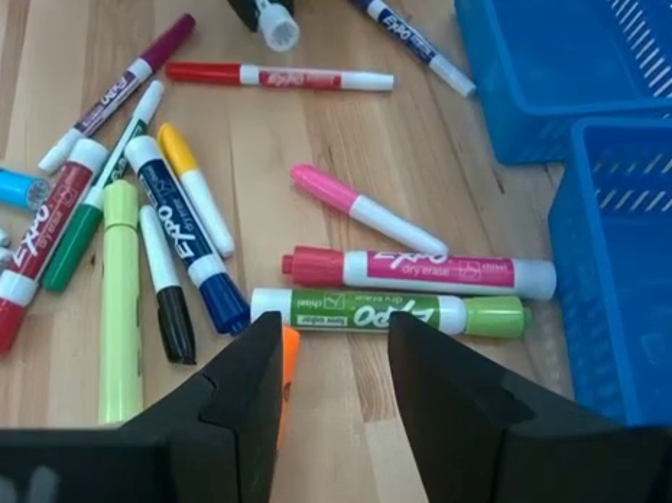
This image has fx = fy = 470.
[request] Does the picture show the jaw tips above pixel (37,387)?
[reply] Yes.
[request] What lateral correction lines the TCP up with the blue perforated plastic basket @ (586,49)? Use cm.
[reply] 16.3 centimeters right.
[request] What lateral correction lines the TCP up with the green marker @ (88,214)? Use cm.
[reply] 11.6 centimeters left.
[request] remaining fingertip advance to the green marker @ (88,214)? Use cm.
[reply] Approx. 13.7 centimeters.
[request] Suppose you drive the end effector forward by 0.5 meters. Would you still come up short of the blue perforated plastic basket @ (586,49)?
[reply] No.
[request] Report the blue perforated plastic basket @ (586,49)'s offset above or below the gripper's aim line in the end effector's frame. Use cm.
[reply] 6.9 centimeters up.
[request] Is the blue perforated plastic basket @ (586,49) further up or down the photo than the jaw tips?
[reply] Up.
